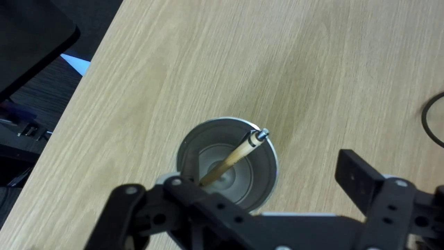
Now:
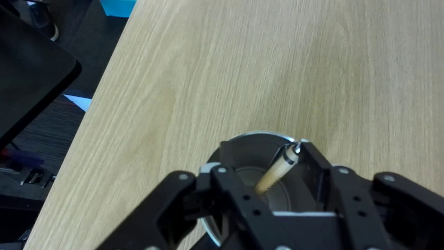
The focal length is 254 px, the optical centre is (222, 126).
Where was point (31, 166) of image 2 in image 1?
[27, 120]
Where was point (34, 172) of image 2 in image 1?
[30, 125]
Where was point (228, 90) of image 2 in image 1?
[215, 73]
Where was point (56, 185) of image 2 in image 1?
[51, 141]
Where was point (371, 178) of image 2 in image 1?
[324, 165]
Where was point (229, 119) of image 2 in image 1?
[212, 99]
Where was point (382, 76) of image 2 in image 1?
[350, 78]
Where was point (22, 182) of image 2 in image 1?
[19, 134]
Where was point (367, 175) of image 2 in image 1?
[320, 162]
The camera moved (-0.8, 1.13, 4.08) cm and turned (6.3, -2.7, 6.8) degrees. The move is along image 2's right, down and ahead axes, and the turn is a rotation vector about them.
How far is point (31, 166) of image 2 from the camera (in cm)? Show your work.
Same point in image 1: (27, 120)
Lens distortion: small
With the camera's turn undone = (27, 120) rotated by (-6.3, 2.7, -6.8) degrees = (46, 170)
Disparity in x = 46 − 31 = 15 px
Pixels from centre = 46 − 222 = -176 px
Depth = (focal length × move right − pixels from centre × move ahead) ÷ disparity = (254 × (-0.8) − (-176) × 4.08) ÷ 15 = (-203.2 − (-718.08)) ÷ 15 = 514.88 ÷ 15 = 34.3 cm
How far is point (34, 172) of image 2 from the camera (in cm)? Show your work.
Same point in image 1: (30, 125)
Lens distortion: small
With the camera's turn undone = (30, 125) rotated by (-6.3, 2.7, -6.8) degrees = (49, 174)
Disparity in x = 49 − 34 = 15 px
Pixels from centre = 49 − 222 = -173 px
Depth = (focal length × move right − pixels from centre × move ahead) ÷ disparity = (254 × (-0.8) − (-173) × 4.08) ÷ 15 = (-203.2 − (-705.84)) ÷ 15 = 502.64 ÷ 15 = 33.5 cm
